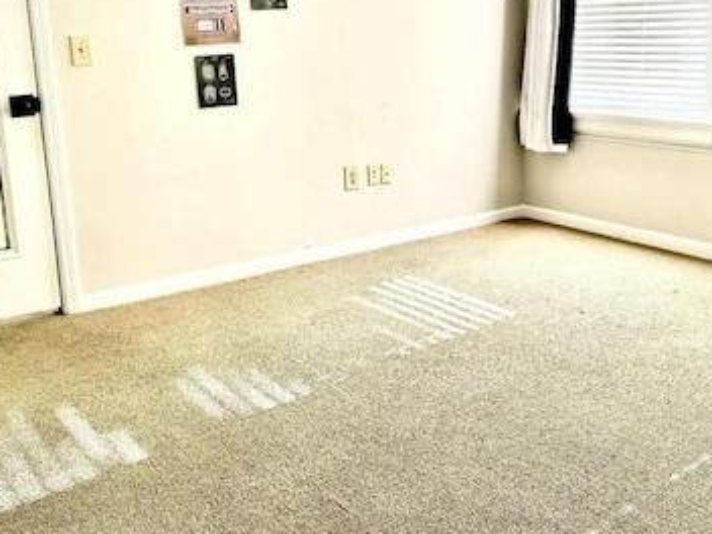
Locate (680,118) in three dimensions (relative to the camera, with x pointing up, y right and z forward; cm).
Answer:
(73, 160, 410)

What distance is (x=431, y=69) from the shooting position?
178 inches

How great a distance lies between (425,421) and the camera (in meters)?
2.64

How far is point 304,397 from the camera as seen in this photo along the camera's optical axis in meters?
2.85

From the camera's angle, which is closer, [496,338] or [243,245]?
[496,338]

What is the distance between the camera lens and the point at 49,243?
144 inches

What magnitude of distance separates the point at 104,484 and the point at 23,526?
234 mm

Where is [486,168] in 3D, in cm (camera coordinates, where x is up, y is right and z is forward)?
(57, 76, 491)

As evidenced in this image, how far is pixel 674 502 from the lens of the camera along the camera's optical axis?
2160 millimetres

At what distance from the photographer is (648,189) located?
14.3 ft

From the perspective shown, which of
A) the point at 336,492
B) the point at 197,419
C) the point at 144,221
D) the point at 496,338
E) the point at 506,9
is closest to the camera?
the point at 336,492

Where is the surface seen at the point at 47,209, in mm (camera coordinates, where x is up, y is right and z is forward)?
(247, -1297, 3610)

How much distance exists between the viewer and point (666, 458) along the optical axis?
2367 mm

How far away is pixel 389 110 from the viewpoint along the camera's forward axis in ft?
14.5

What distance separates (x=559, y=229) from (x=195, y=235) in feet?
6.86

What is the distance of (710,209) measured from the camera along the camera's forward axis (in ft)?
13.4

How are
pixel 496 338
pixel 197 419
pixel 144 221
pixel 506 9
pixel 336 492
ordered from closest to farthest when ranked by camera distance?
pixel 336 492 < pixel 197 419 < pixel 496 338 < pixel 144 221 < pixel 506 9

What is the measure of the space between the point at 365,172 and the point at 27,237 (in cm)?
169

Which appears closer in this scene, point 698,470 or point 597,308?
point 698,470

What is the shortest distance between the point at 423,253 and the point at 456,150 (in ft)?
2.34

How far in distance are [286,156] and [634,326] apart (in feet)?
6.00

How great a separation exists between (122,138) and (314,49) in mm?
1045

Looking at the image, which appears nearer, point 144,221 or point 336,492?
point 336,492
